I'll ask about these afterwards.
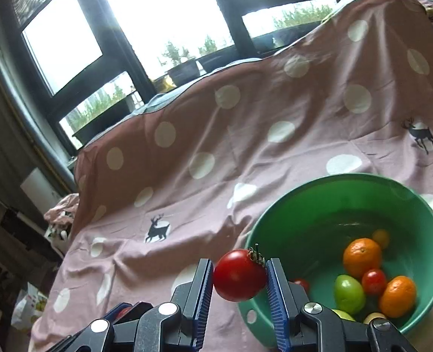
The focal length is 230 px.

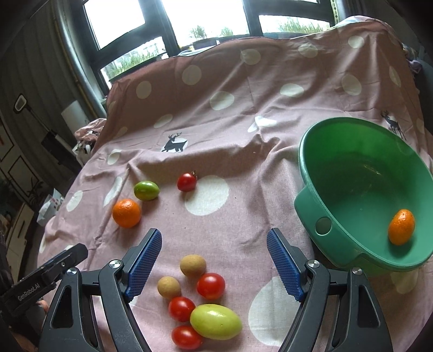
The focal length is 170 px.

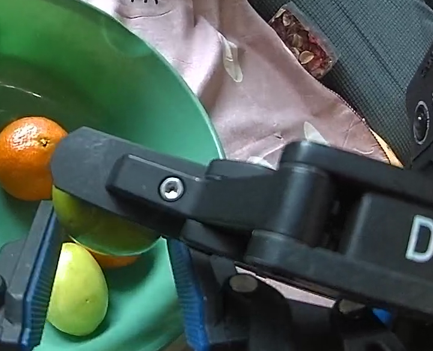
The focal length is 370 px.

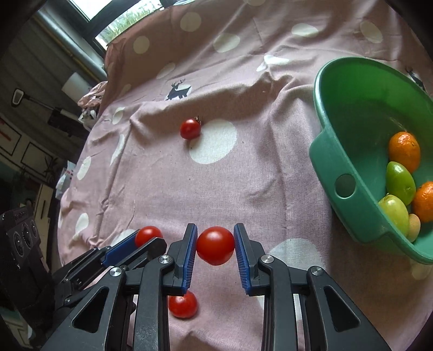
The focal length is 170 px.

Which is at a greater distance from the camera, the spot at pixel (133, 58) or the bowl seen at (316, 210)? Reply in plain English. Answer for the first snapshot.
Of the spot at pixel (133, 58) and the bowl seen at (316, 210), the one farther from the camera is the spot at pixel (133, 58).
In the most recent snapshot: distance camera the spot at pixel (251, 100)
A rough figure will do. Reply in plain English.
The camera is separated from the spot at pixel (251, 100) by 0.19 m.
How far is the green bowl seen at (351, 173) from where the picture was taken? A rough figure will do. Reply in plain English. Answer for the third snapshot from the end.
The range from the camera to the green bowl seen at (351, 173) is 0.18 m.
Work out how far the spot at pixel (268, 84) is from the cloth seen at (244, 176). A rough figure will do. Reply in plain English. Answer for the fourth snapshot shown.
The segment joining the spot at pixel (268, 84) and the cloth seen at (244, 176) has a length of 0.13 m.
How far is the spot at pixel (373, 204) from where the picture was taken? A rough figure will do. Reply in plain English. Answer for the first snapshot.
The distance from the camera to the spot at pixel (373, 204) is 0.24 m.
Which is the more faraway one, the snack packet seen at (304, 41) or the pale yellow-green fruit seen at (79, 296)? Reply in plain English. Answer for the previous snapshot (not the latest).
Seen from the camera, of the snack packet seen at (304, 41) and the pale yellow-green fruit seen at (79, 296) the further one is the snack packet.
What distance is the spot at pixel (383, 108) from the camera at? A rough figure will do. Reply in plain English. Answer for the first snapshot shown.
The depth of the spot at pixel (383, 108) is 0.38 m.
